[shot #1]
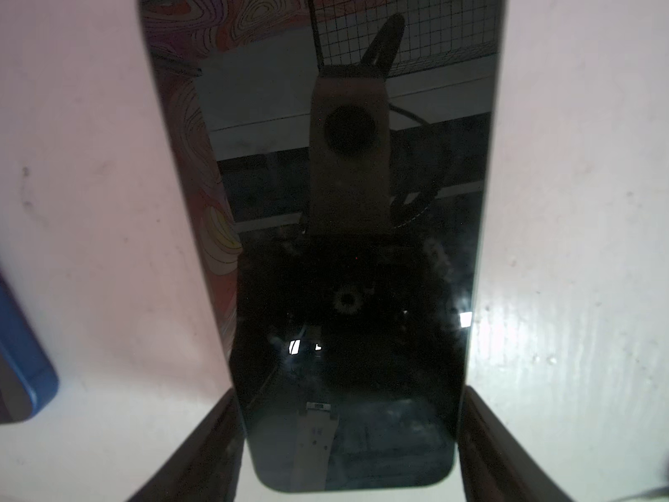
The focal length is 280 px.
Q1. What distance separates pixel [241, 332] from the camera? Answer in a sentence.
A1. The distance from the camera to pixel [241, 332] comes out to 0.080 meters.

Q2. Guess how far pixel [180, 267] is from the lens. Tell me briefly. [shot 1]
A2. In camera coordinates, pixel [180, 267] has a depth of 0.082 meters.

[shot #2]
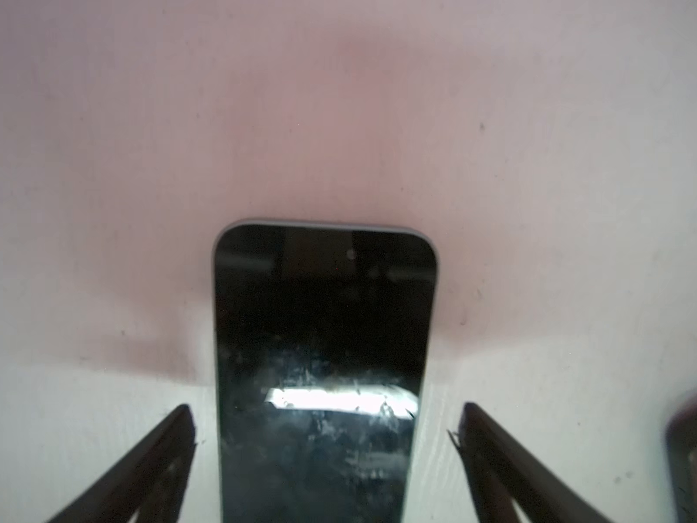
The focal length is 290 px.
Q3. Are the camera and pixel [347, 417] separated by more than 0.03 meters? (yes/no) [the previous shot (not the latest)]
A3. Yes

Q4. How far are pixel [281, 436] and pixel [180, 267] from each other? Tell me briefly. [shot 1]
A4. The distance from pixel [281, 436] to pixel [180, 267] is 0.058 meters.

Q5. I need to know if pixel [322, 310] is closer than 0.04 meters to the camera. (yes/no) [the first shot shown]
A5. No

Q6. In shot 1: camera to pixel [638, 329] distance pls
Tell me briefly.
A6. Pixel [638, 329] appears at a camera distance of 0.084 meters.

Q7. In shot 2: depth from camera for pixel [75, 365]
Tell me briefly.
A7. Pixel [75, 365] appears at a camera distance of 0.094 meters.

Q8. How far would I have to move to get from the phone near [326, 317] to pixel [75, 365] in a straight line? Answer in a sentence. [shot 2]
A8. Measured point to point, the phone near [326, 317] and pixel [75, 365] are 0.088 meters apart.

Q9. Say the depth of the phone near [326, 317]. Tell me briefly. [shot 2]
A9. The phone near [326, 317] is at a depth of 0.099 meters.

